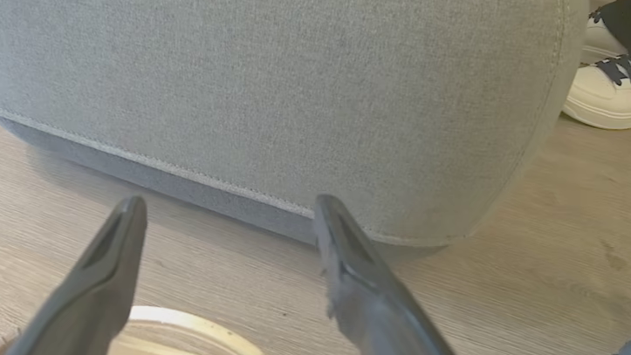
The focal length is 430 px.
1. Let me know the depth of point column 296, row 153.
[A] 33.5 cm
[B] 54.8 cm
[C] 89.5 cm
A
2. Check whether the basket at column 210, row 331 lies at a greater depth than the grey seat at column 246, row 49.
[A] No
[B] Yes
A
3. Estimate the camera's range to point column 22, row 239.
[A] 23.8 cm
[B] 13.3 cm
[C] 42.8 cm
C
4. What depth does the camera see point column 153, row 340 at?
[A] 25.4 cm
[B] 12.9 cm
A
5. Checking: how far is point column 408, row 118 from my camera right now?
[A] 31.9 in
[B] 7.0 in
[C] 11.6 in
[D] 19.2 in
C
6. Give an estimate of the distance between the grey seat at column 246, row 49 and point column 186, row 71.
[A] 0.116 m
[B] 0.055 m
B
